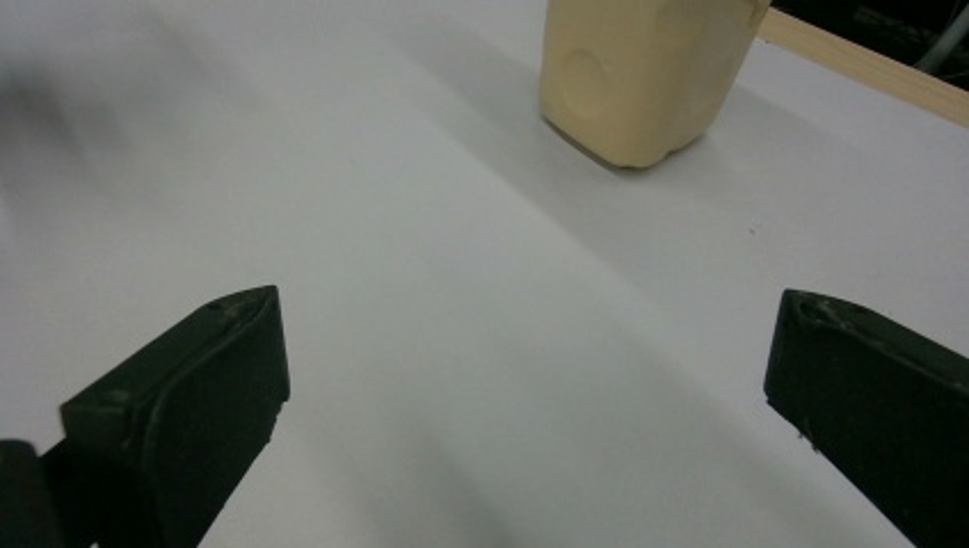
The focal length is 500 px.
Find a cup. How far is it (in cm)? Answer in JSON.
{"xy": [643, 74], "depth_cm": 21.4}
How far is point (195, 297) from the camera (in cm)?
21.4
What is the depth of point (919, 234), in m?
0.241
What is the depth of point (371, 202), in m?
0.250
